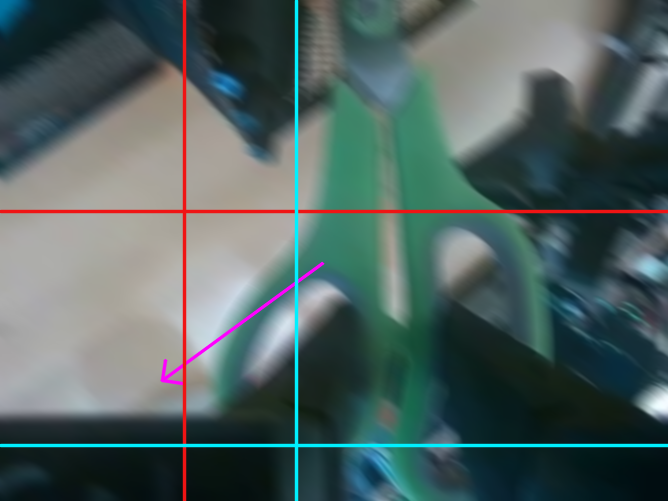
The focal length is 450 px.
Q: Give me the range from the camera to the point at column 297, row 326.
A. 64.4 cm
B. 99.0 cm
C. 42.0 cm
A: C. 42.0 cm
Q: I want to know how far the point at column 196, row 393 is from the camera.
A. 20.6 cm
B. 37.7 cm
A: B. 37.7 cm
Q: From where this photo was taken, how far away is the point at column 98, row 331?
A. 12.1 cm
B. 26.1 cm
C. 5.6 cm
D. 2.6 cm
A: B. 26.1 cm
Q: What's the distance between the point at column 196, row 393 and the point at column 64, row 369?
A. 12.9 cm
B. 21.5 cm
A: A. 12.9 cm
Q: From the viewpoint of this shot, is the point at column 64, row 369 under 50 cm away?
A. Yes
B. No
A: A. Yes
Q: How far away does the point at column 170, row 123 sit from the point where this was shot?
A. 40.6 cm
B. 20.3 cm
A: B. 20.3 cm
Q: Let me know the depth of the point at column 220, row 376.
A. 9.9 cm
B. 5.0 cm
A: A. 9.9 cm
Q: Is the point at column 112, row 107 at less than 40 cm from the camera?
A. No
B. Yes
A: B. Yes
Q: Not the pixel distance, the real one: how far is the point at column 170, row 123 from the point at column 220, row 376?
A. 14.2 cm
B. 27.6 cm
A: A. 14.2 cm
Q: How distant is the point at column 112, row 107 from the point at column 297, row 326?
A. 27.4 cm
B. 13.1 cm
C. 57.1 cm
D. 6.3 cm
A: A. 27.4 cm
